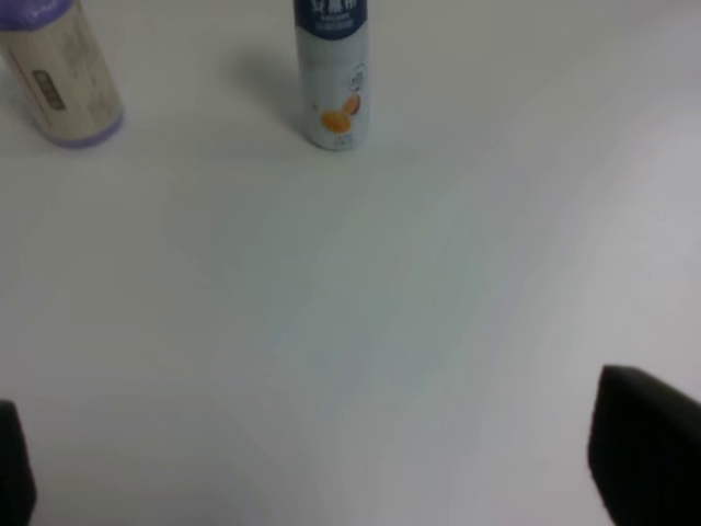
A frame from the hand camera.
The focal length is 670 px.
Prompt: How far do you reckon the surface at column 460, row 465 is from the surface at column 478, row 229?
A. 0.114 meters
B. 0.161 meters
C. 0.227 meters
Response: B

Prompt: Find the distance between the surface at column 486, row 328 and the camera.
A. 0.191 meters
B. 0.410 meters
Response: B

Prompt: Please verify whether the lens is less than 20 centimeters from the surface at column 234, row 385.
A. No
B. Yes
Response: A

